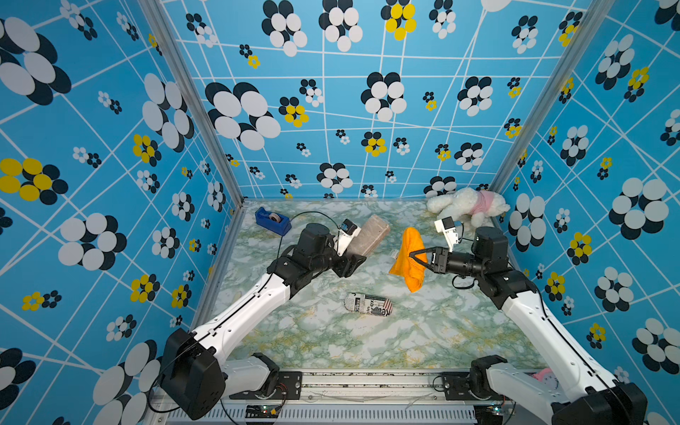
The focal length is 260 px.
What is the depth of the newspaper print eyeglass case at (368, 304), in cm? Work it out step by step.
Edge pixels: (345, 299), (392, 308)
Physical size ~ 15.8 cm
Size in the image = sqrt((392 - 345)**2 + (308 - 299)**2) = 48 px
Distance from the camera = focal length * physical size / size in the image = 260 * 15.8 / 48 = 85.6 cm
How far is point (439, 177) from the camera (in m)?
1.165
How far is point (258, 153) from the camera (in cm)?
107.8
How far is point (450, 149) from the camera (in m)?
1.073
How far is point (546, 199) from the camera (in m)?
0.913
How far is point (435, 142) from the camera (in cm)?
102.1
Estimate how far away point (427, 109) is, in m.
0.941
